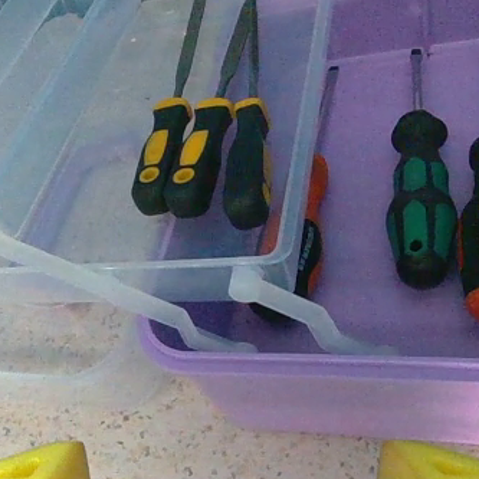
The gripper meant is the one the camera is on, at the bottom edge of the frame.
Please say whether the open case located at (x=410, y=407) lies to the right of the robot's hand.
yes

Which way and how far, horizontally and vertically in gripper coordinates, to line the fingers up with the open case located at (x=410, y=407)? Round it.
6 cm to the right / 5 cm down

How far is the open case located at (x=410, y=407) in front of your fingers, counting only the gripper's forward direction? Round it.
approx. 7 cm

